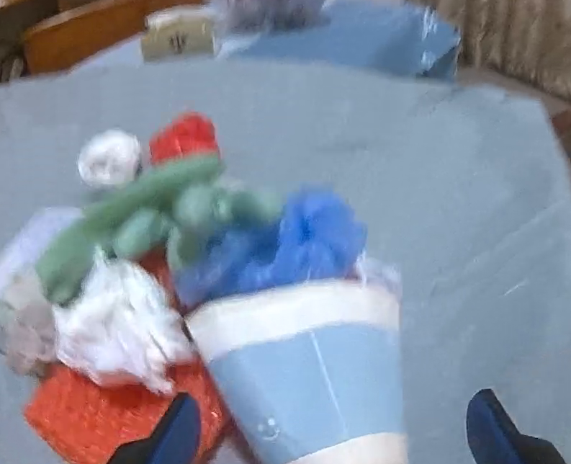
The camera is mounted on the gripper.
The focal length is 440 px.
<question>In terms of distance from the camera, does point x=446, y=315 exceed point x=168, y=108? Reply YES or NO.</question>
<answer>NO</answer>
<question>If I'm looking through this camera, how far away is point x=152, y=116?</question>
<answer>0.485 m</answer>
<question>I want to know how far point x=446, y=411 is from the camera.</question>
<answer>0.175 m</answer>
<question>Which of point x=238, y=444 and point x=81, y=109 is at the front, depth-wise?</question>
<answer>Point x=238, y=444</answer>
<question>What depth would a depth sensor at the camera report for point x=211, y=266?</question>
<answer>0.173 m</answer>
<question>What is the Euclidean distance between point x=446, y=411 and point x=446, y=315?</question>
<answer>0.059 m</answer>
